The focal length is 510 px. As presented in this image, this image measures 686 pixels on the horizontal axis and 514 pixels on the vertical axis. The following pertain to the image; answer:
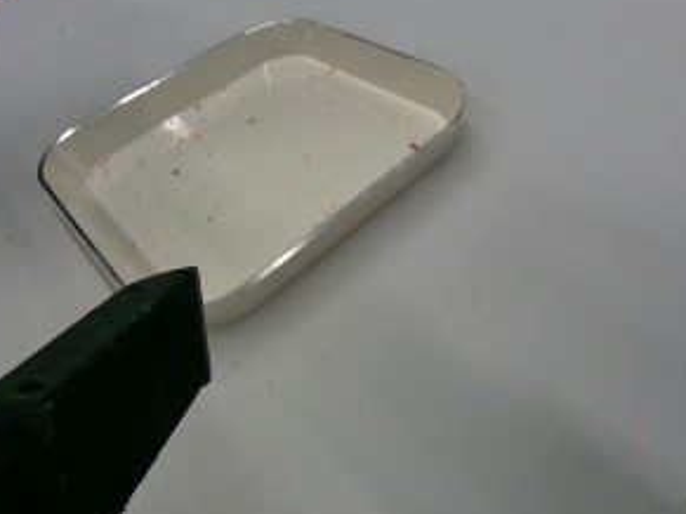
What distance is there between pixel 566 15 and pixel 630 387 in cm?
20.7

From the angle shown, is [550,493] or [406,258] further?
[406,258]

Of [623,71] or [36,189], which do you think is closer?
[623,71]

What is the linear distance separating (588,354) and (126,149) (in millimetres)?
228

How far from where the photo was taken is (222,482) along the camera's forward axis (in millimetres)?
145

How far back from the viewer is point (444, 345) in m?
0.15

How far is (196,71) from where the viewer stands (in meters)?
0.27

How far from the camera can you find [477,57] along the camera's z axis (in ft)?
0.81

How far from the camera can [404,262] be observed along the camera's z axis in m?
0.18

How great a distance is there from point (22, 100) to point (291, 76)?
177mm

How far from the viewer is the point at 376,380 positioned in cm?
15.1

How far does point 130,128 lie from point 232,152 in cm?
6.2

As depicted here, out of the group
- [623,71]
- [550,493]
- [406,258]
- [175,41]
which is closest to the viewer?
[550,493]

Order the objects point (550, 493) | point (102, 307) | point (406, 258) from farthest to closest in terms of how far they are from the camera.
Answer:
point (406, 258)
point (550, 493)
point (102, 307)

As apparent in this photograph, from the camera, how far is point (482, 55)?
24.8 cm

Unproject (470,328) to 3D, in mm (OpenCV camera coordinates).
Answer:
(39, 22, 154)

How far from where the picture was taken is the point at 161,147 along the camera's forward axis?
255mm

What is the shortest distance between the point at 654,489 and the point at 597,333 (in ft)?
0.14

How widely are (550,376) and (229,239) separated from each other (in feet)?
0.41

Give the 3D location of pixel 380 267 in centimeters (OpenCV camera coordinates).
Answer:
(1.4, 0.4, 17.8)

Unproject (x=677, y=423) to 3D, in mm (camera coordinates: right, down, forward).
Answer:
(85, 42, 121)

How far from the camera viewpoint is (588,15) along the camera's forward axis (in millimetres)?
248

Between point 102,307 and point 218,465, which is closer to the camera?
point 102,307
